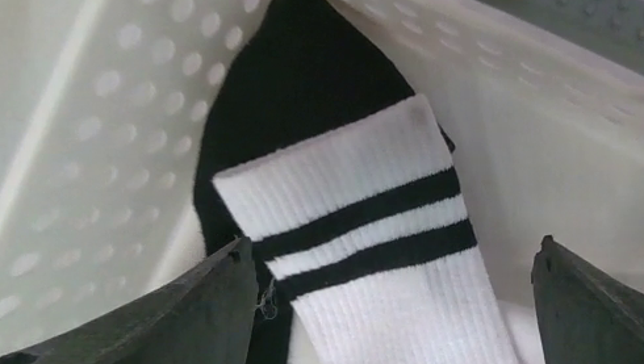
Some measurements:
[request] From this vantage point, how far off is the spot at pixel (360, 42) in mm?
[reply] Approximately 206mm
[request] Give me the depth of the spot at pixel (586, 129). [mm]
[reply] Approximately 189mm
[request] Is the camera closer to the spot at pixel (577, 210) than to the spot at pixel (588, 318)?
[reply] No
[request] Please give distance of the spot at pixel (586, 129) from the spot at pixel (300, 272). [mm]
[reply] Approximately 112mm
[request] Range to the spot at pixel (300, 272) in mm?
[reply] Approximately 195mm
[request] How far is the spot at pixel (331, 251) from me, looking through this camera in mm?
[reply] Approximately 190mm
